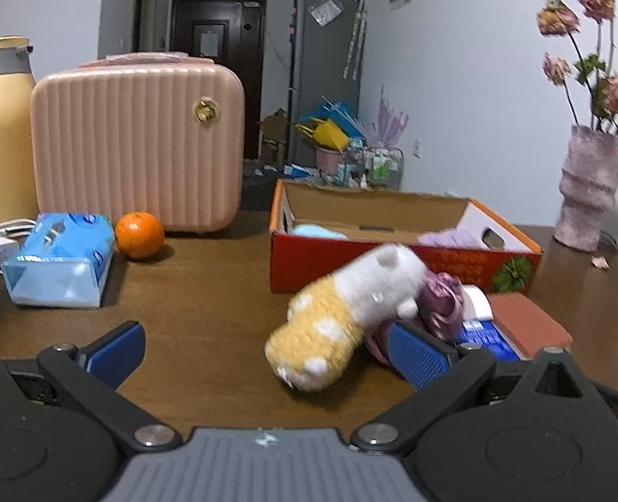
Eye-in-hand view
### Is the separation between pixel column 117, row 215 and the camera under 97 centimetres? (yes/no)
Yes

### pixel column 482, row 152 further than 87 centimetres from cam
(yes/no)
Yes

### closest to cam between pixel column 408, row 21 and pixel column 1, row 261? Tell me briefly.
The nearer one is pixel column 1, row 261.

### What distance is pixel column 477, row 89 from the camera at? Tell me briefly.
It's 134.4 centimetres away.

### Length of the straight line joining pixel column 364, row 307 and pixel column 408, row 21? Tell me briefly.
219.4 centimetres or so.

